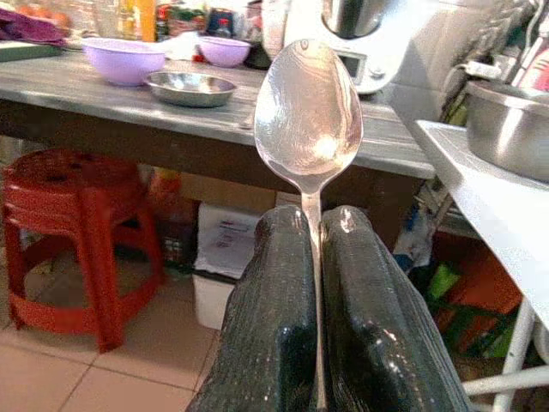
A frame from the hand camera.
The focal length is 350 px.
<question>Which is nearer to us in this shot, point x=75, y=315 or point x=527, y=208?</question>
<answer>point x=527, y=208</answer>
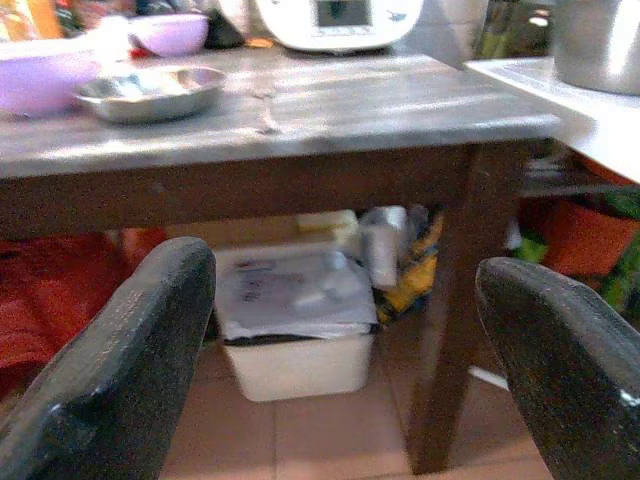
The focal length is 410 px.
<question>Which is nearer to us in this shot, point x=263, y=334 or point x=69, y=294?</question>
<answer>point x=69, y=294</answer>
